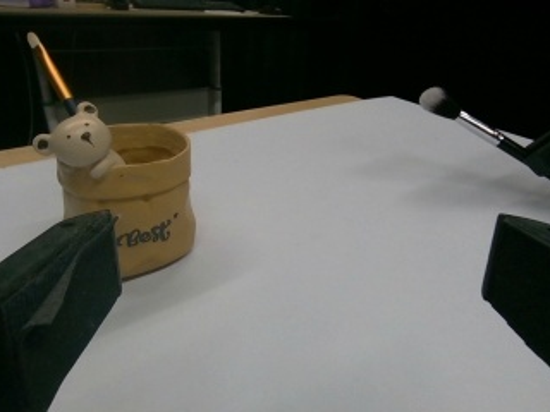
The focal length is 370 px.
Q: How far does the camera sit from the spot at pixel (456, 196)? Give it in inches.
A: It's about 14.1 inches away.
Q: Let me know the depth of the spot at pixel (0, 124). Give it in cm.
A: The depth is 147.5 centimeters.
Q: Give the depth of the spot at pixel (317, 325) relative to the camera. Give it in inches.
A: About 8.3 inches from the camera.
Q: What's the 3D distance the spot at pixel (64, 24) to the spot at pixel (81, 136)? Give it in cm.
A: 98.9 centimeters or so.
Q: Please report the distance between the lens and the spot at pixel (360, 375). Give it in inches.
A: Around 7.3 inches.
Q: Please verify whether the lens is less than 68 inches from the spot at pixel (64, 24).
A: yes
